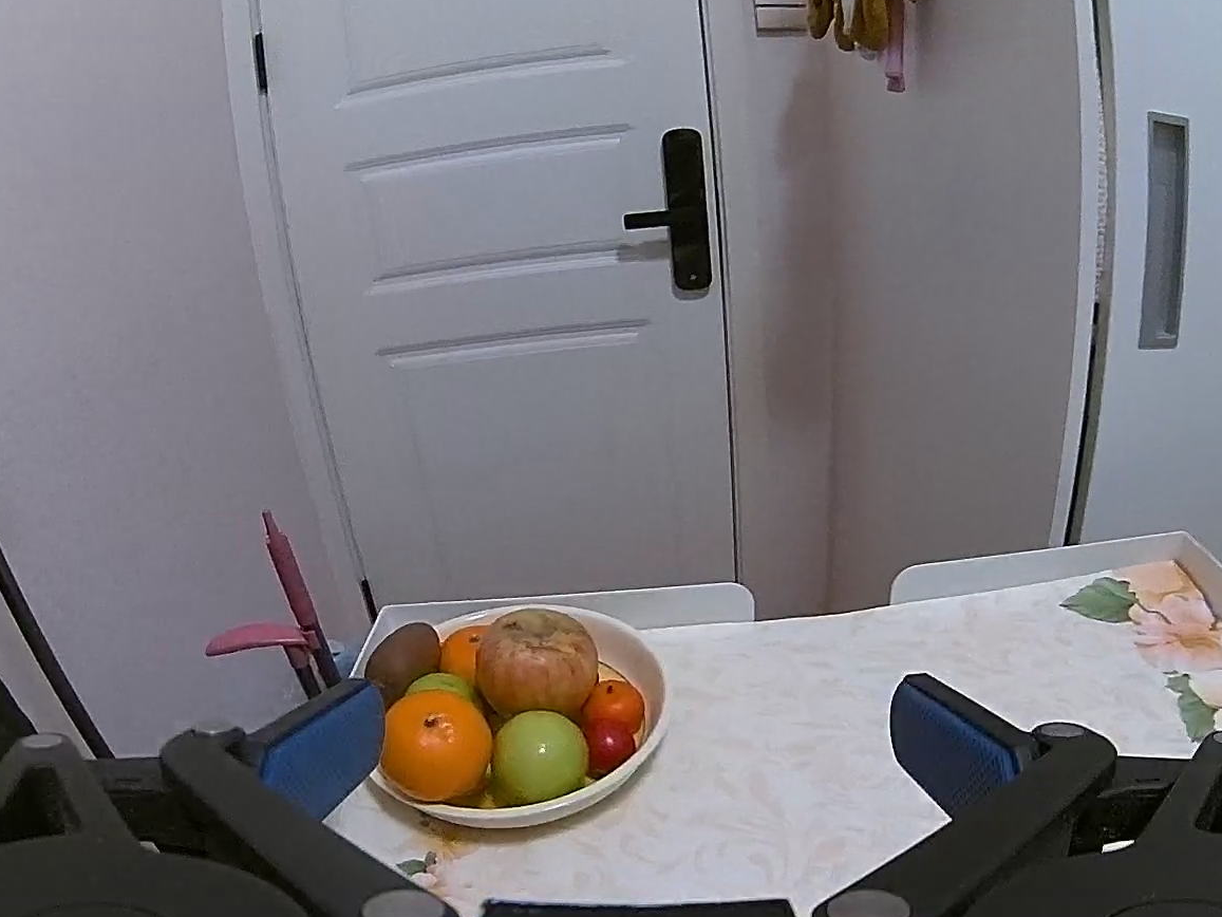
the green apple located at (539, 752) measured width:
0.051 m
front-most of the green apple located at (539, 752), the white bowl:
the green apple
